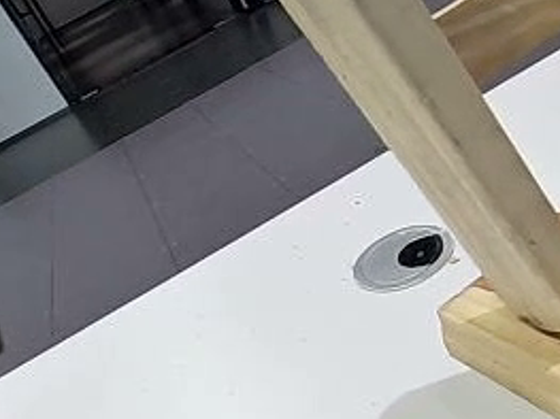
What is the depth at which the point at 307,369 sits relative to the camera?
354 mm

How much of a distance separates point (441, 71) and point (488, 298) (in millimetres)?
133

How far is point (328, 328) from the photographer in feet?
1.246

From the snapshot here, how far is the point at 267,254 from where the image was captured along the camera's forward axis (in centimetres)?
52.2

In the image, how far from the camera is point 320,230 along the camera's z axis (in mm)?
515

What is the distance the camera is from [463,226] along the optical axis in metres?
0.232

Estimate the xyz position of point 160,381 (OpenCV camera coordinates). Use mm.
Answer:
(-78, 112, 417)

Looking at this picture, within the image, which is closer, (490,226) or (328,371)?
(490,226)

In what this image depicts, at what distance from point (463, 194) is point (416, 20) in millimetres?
55

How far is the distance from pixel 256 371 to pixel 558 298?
0.206m

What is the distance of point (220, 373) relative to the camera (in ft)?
1.288

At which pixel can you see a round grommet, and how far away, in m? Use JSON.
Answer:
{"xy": [409, 254], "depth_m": 0.412}

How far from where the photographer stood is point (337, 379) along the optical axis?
0.332 metres

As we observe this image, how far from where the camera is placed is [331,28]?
0.672 feet

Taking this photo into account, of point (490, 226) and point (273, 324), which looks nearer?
point (490, 226)

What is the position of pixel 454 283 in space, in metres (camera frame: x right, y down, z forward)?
(0.099, 0.041, 0.358)

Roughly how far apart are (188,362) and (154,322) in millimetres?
92
